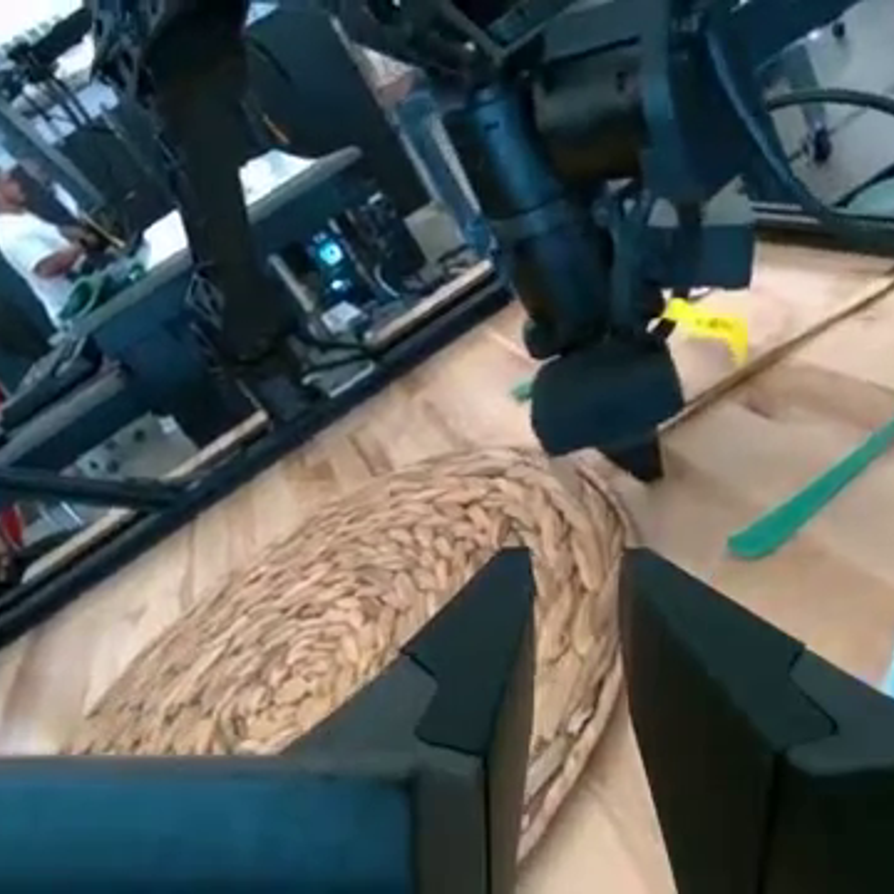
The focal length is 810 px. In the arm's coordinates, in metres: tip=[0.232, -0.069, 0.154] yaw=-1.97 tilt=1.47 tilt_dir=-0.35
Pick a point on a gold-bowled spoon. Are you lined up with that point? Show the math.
Gold-bowled spoon: pixel (885, 423)
Going straight down, the gripper lands: below the picture
Offset right in the picture: about 0.102 m
Offset up in the picture: about 0.241 m
Picture right, in the arm's axes = (cos(yaw), sin(yaw)) = (cos(-1.97), sin(-1.97)) = (-0.389, -0.921)
Picture up, in the arm's axes = (-sin(yaw), cos(yaw)) = (0.921, -0.389)
Move = offset right * picture right + offset up * picture up = 0.102 * (-0.389, -0.921) + 0.241 * (0.921, -0.389) = (0.182, -0.188) m
Goal = tip + move = (0.232, -0.069) + (0.182, -0.188) = (0.414, -0.257) m
Distance to move = sqrt(0.182^2 + (-0.188)^2) = 0.262 m
Lined up (within 0.02 m)? 0.262 >= 0.02, so no
